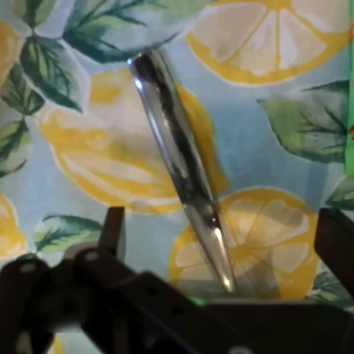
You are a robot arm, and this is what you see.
- Where along the depth axis is the silver spoon near <186, 168>, counting from the camera, in centimetres? Answer in JSON.
- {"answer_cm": 16.4}
- The silver spoon near <186, 168> width, in centimetres? Answer in JSON.
- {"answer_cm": 1.6}
- Can u tell how long the silver spoon near <186, 168> is
(Unit: centimetres) Answer in JSON.
- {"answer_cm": 12.6}
